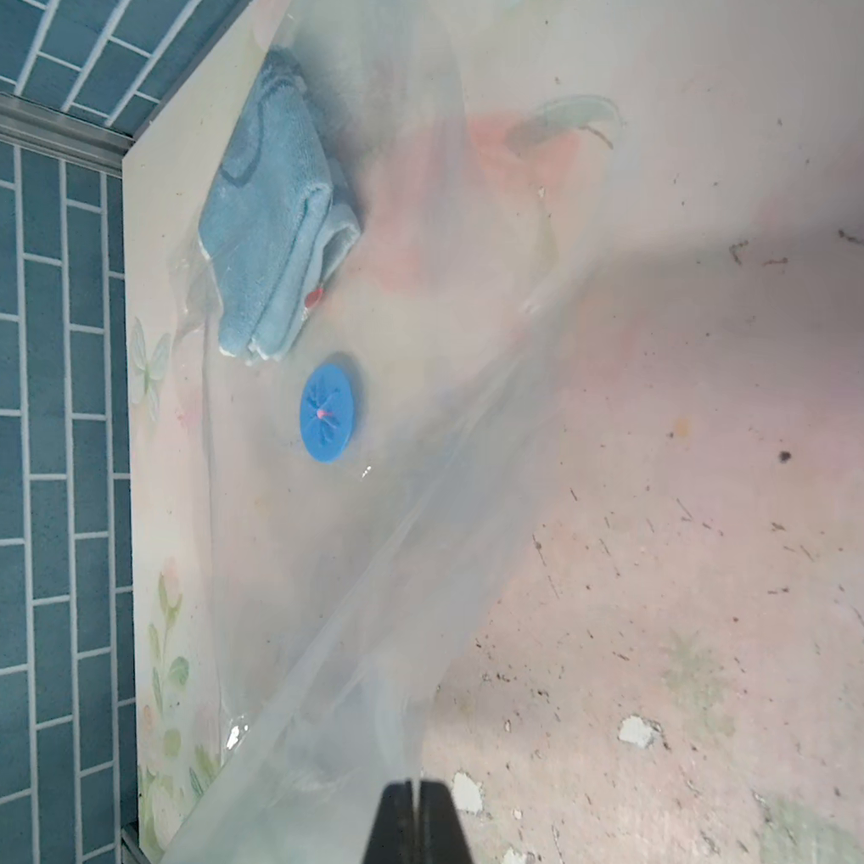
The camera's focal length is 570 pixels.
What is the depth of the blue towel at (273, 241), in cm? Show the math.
Real size ≈ 15.7 cm
Edge pixels: (228, 355), (318, 129)
Size in pixels = sqrt((318 - 228)^2 + (355 - 129)^2) = 243 px
Depth = focal length * real size / size in pixels = 570 * 15.7 / 243 = 36.8 cm
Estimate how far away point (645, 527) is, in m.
0.209
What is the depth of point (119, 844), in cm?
66.1
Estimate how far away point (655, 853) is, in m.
0.209
